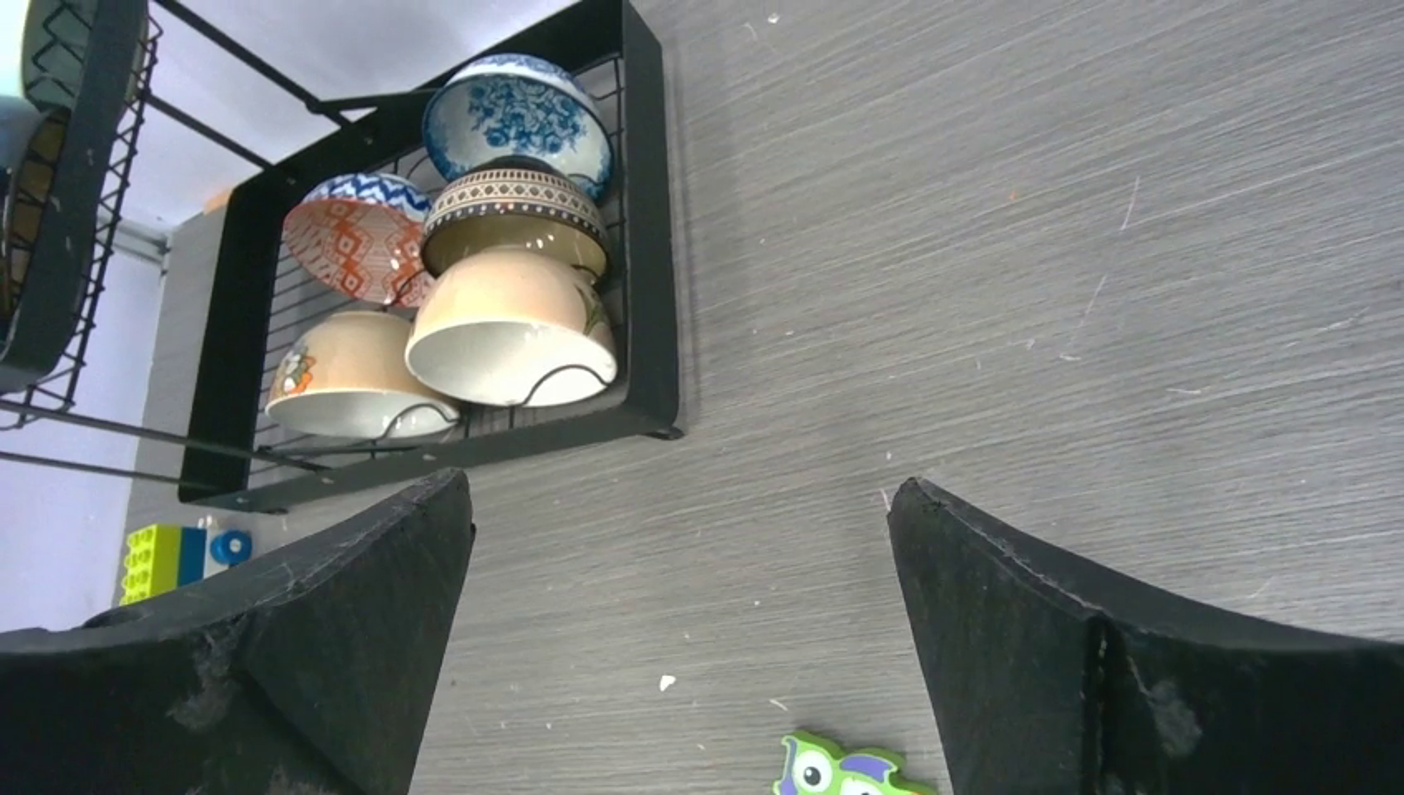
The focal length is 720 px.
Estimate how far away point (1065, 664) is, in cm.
8.1
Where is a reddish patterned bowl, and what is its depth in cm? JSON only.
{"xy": [353, 227], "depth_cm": 48.0}
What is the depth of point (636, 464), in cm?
43.3
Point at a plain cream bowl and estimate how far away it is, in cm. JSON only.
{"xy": [466, 355], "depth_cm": 41.7}
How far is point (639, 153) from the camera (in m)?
0.423
